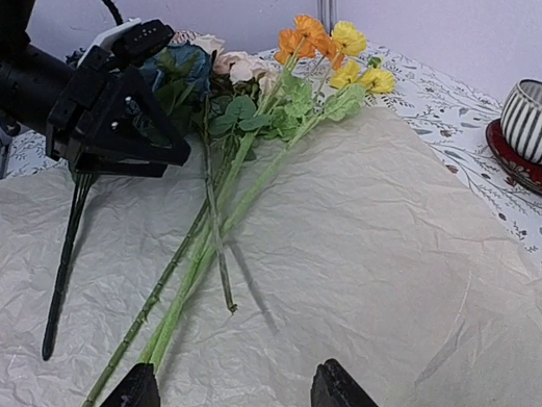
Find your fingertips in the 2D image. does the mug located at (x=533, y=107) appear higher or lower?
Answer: higher
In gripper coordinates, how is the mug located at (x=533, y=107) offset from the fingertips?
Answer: 316 mm to the right, 57 mm up and 219 mm forward
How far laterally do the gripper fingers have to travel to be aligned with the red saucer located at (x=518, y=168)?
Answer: 319 mm to the right
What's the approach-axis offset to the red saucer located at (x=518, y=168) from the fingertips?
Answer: around 224 mm
